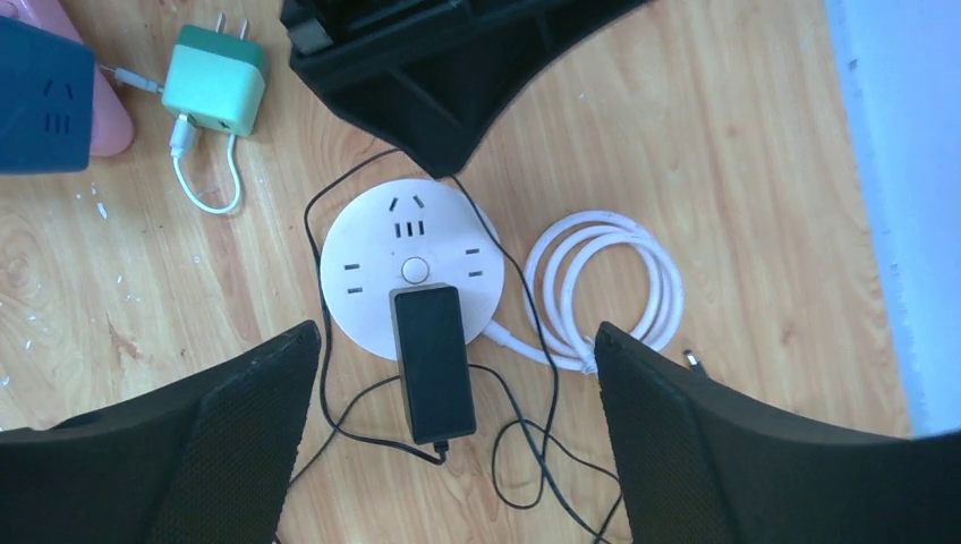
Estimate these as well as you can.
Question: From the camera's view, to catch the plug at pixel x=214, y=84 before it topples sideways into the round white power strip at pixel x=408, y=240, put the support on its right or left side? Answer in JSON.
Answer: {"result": "right"}

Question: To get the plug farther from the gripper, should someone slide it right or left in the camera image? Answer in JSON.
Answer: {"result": "left"}

